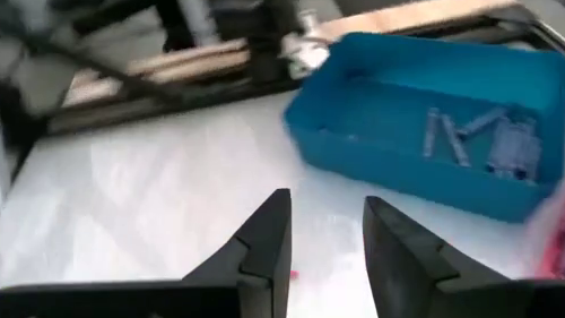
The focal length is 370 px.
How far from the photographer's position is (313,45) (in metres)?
0.54

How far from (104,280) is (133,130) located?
0.24 meters

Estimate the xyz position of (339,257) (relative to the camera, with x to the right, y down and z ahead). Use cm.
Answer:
(5.2, 8.9, 33.4)

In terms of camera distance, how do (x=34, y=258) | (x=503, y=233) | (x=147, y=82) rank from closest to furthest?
(x=503, y=233) → (x=34, y=258) → (x=147, y=82)

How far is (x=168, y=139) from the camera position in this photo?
1.681ft

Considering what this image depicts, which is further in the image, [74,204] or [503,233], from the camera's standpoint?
[74,204]

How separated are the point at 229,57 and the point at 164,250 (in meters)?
0.32

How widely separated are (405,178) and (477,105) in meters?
0.17

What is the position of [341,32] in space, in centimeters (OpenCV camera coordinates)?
(9.6, -20.4, 58.3)

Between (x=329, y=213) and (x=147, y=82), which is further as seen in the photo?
(x=147, y=82)

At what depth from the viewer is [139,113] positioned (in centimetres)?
55.3

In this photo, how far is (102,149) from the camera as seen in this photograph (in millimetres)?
529

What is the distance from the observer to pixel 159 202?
43.2cm

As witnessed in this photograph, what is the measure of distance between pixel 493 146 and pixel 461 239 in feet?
0.41

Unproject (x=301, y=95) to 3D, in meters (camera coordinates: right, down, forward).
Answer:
(0.022, -0.073, 0.421)

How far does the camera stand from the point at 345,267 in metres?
0.33

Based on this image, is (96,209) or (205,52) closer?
(96,209)

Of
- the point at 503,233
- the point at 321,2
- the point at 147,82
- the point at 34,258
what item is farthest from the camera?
the point at 321,2

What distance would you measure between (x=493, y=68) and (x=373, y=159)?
0.652ft

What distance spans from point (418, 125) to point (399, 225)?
0.38 m

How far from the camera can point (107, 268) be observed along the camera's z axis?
38.1 cm

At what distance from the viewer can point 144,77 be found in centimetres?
54.6

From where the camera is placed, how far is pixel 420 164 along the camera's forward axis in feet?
1.08
